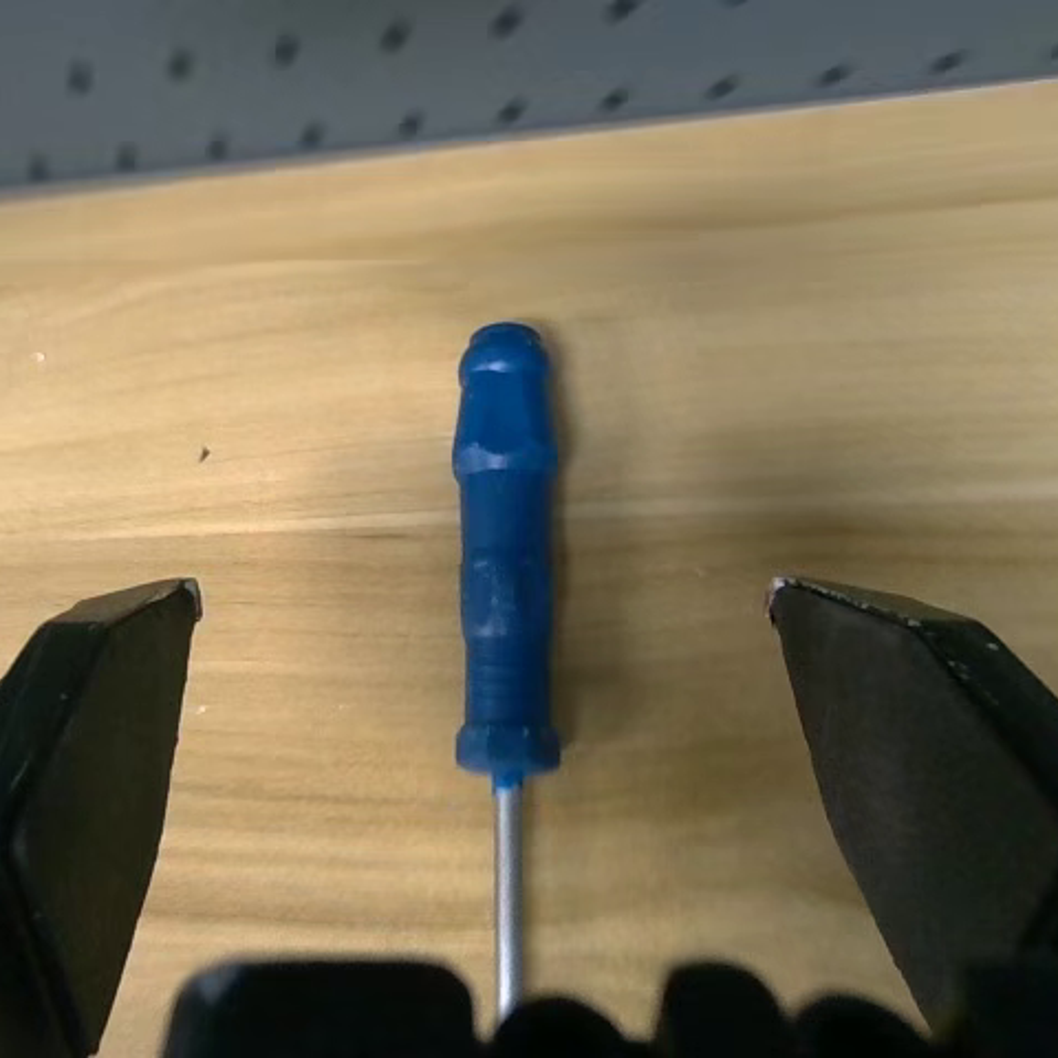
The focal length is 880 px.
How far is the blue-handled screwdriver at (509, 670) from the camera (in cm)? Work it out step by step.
Physical size ≈ 1.5 cm
Edges: (465, 671), (547, 670)
Size in the image = sqrt((547 - 465)^2 + (671 - 670)^2) = 82 px
Distance = focal length * physical size / size in the image = 880 * 1.5 / 82 = 16.1 cm
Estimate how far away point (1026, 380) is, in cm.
17.0
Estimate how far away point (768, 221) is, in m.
0.191
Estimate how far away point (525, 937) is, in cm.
15.2
